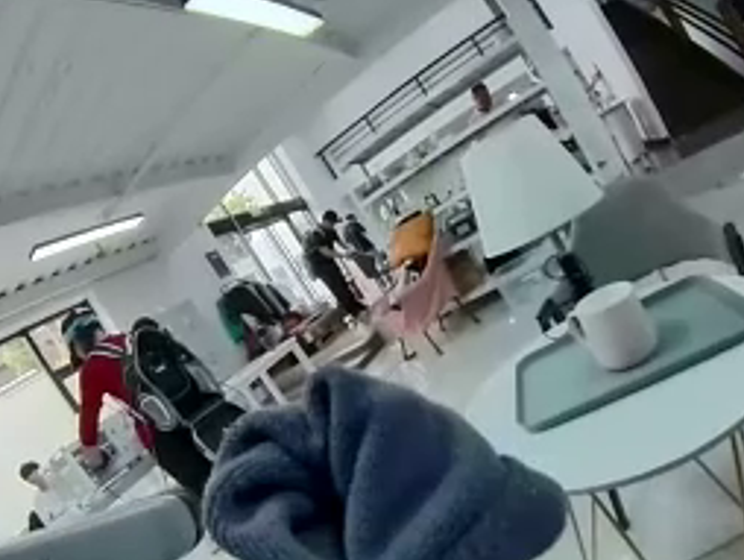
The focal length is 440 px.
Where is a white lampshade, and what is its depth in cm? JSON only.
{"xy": [525, 186], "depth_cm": 59.8}
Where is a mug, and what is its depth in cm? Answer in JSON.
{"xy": [610, 321], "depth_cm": 49.8}
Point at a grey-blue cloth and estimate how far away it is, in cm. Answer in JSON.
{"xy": [367, 502], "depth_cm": 9.3}
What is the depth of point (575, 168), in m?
0.598
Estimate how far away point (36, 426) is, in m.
3.648
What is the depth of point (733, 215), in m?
2.318
